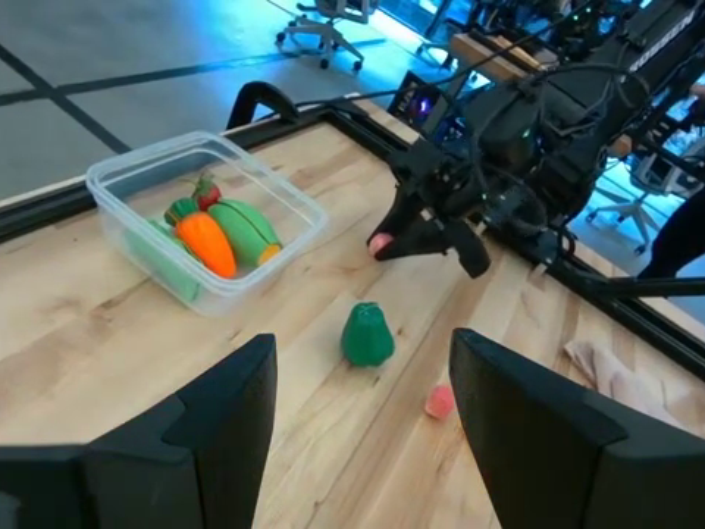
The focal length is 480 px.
nearer of pixel [395, 157] and the orange carrot at [204, 241] ... the orange carrot at [204, 241]
pixel [137, 268] depth from viewpoint ... 41.0 cm
pixel [322, 365] depth estimate ... 42.8 cm
distance from camera to pixel [323, 506] ... 33.6 cm
line length pixel [677, 354] to the orange carrot at [204, 241] ... 69.9 cm
pixel [124, 329] distance from lens ... 36.2 cm
pixel [419, 410] → pixel [124, 329] length ... 26.6 cm
pixel [419, 410] z-depth ... 44.0 cm
